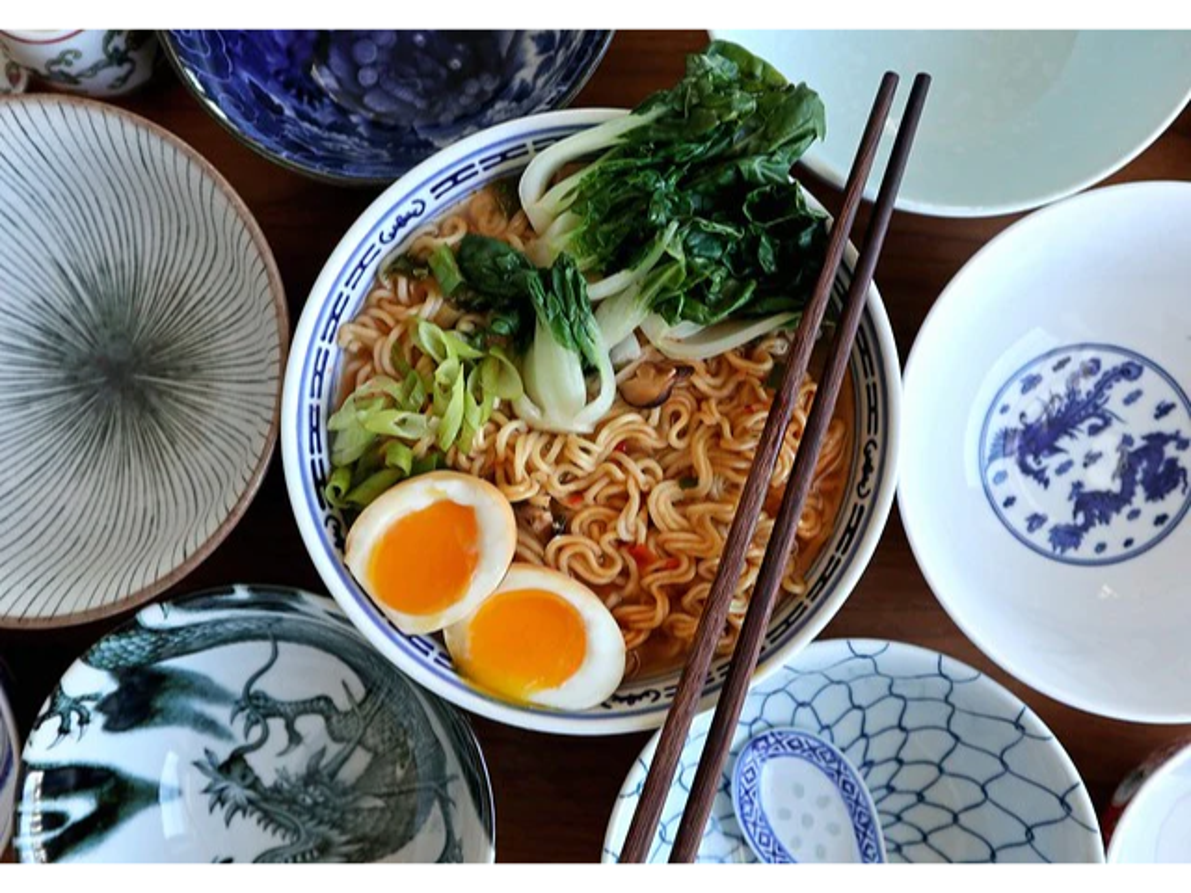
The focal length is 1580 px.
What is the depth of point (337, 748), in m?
0.503
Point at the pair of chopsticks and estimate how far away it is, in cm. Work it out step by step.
Pixel: (760, 492)
Endpoints: (642, 860), (916, 79)
Span in pixels = √((916 - 642)² + (860 - 79)²) = 828 px
True span ≈ 23.1 cm
Distance from the camera = focal length × true span / span in pixels = 1580 × 23.1 / 828 = 44.1 cm
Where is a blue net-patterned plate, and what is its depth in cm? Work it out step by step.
Pixel: (905, 759)
Endpoints: (652, 741), (1080, 778)
Span in pixels = √((1080 - 652)² + (778 - 741)²) = 430 px
True span ≈ 13.6 cm
Distance from the camera = focal length × true span / span in pixels = 1580 × 13.6 / 430 = 50.0 cm
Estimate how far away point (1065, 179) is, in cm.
50.2
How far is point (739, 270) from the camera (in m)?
0.467
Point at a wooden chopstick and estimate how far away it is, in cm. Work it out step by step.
Pixel: (749, 503)
Endpoints: (631, 860), (888, 73)
Span in pixels = √((888 - 631)² + (860 - 73)²) = 828 px
True span ≈ 23.0 cm
Distance from the camera = focal length × true span / span in pixels = 1580 × 23.0 / 828 = 43.9 cm
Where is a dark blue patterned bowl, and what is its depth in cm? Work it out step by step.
Pixel: (374, 88)
Endpoints: (196, 95), (594, 69)
Span in pixels = √((594 - 196)² + (95 - 69)²) = 399 px
True span ≈ 13.0 cm
Distance from the camera = focal length × true span / span in pixels = 1580 × 13.0 / 399 = 51.5 cm
